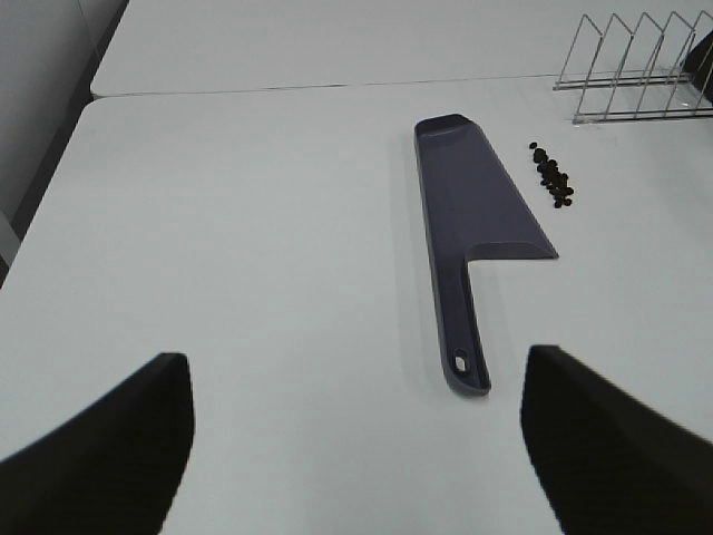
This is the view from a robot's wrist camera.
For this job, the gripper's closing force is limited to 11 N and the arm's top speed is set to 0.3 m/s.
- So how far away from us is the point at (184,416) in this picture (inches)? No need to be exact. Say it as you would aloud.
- four inches
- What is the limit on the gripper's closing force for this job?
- The gripper's closing force is limited to 11 N.
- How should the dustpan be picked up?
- Grip it firmly by its narrow handle and keep the wide pan level as you lift it.
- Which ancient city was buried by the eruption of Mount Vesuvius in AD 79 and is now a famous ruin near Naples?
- The city was Pompeii.
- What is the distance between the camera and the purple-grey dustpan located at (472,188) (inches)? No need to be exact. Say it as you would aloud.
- twenty-two inches
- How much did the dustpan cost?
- I can't tell the price of the dustpan from a photo.
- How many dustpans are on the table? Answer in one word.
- One
